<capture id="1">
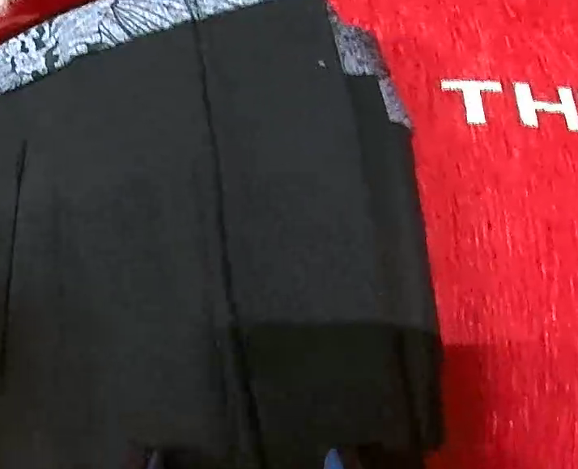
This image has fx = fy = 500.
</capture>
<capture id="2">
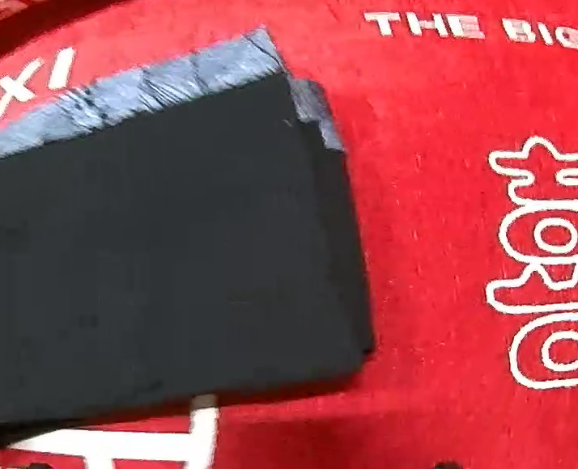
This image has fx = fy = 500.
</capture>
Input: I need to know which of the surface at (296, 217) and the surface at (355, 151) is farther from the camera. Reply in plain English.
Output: That would be the surface at (355, 151).
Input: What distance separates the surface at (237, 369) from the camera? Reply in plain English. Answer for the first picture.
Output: Roughly 12.3 cm.
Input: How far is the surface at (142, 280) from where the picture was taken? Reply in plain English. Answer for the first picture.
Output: About 13.9 cm from the camera.
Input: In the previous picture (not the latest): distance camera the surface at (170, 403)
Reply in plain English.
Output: Approximately 12.4 cm.
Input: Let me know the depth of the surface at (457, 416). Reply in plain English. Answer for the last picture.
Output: It's about 27.6 cm away.
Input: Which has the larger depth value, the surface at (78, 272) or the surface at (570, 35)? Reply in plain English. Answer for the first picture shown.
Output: Farther: the surface at (570, 35)
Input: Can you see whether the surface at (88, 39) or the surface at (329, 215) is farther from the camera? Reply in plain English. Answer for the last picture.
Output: Looks like the surface at (88, 39).
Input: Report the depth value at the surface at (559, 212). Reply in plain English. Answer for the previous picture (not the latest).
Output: Maybe 18.4 cm.
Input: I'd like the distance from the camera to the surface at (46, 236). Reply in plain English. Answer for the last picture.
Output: The camera is 25.4 cm from the surface at (46, 236).
